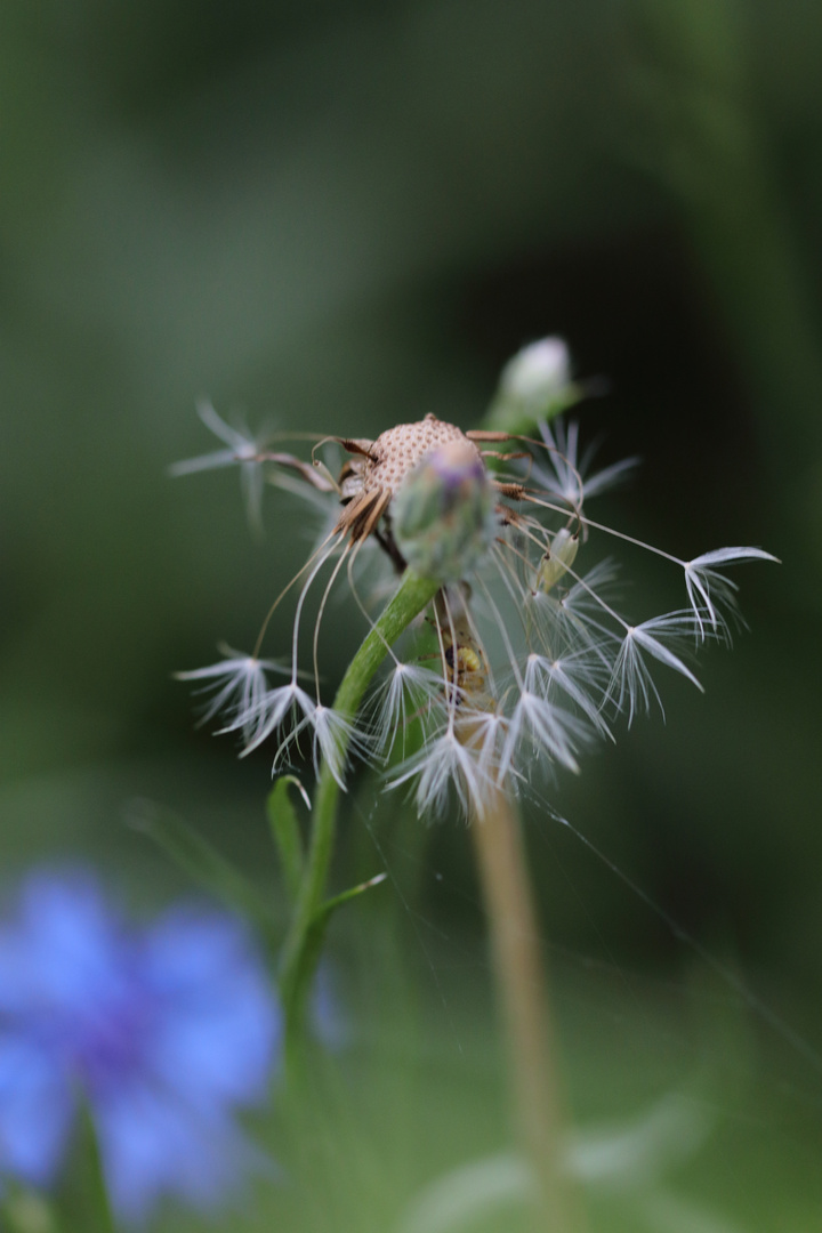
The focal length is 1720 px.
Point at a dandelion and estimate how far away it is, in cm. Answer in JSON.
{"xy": [482, 612], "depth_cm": 15.1}
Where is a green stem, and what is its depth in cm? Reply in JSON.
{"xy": [328, 799], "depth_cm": 13.0}
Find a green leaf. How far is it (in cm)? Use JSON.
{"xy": [314, 951], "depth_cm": 13.5}
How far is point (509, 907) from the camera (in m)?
0.14
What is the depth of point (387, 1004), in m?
0.15
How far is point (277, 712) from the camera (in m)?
0.14
